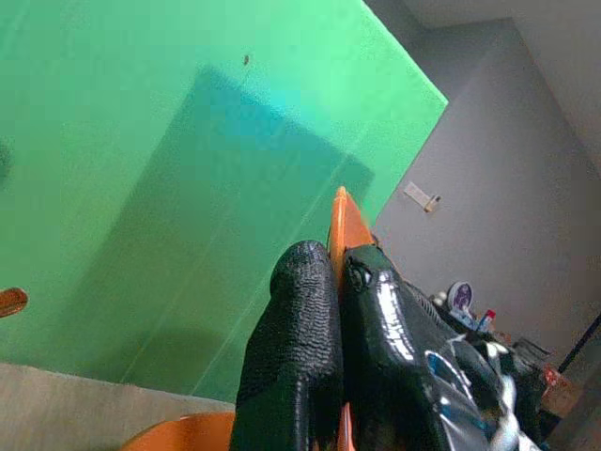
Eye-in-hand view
Q1. Roughly how far is the spot at (x=101, y=339) from the spot at (x=177, y=116) in the actual scene? Measure in centimetres. Format: JSON
A1. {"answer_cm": 23.6}

Q2. Roughly how far is the spot at (x=157, y=427) from the spot at (x=73, y=199) in the actual scene? Measure in centimetres. Format: JSON
A2. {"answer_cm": 20.6}

Q3. Roughly how far is the spot at (x=262, y=113) from the spot at (x=14, y=377) in the actual scene? Measure in centimetres. Format: JSON
A3. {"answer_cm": 33.5}

Q4. Compute the depth of the spot at (x=157, y=427) in camera coordinates. Measure in centimetres. Format: JSON
A4. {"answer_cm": 31.1}

